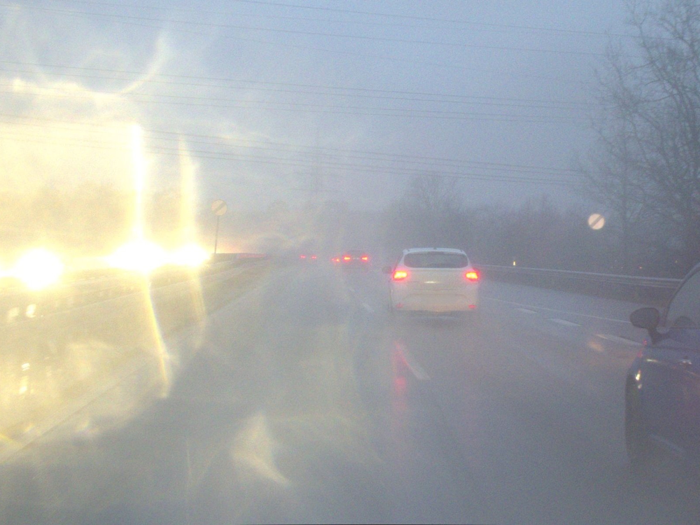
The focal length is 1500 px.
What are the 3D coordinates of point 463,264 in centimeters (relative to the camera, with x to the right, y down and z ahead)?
(206, 3, 2730)

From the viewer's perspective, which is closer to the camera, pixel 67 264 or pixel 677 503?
pixel 677 503

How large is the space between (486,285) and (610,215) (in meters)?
27.8

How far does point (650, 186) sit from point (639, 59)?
452cm

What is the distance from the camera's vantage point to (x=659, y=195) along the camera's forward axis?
5365 centimetres

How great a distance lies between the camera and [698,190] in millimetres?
53442

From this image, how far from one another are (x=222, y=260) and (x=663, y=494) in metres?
47.1

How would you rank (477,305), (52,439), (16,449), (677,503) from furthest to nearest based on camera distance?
1. (477,305)
2. (52,439)
3. (16,449)
4. (677,503)

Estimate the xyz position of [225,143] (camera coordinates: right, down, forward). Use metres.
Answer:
(-4.44, -4.21, 53.34)

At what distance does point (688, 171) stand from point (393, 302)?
94.4 ft

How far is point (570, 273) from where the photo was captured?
5431 centimetres

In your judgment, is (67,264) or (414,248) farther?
(67,264)

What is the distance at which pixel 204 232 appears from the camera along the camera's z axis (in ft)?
175

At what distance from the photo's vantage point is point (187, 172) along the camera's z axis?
5332cm

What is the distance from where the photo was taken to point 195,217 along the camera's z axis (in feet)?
175

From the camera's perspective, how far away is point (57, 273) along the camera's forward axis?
3881 cm

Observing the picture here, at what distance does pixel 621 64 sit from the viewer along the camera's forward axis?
5343cm

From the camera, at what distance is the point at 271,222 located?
53.5 metres

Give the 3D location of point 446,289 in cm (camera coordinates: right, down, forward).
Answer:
(175, 49, 2715)

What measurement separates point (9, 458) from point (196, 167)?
42827mm

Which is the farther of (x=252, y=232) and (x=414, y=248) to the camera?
(x=252, y=232)

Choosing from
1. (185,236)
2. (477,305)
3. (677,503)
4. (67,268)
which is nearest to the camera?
(677,503)

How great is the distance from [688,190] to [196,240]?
17.7m
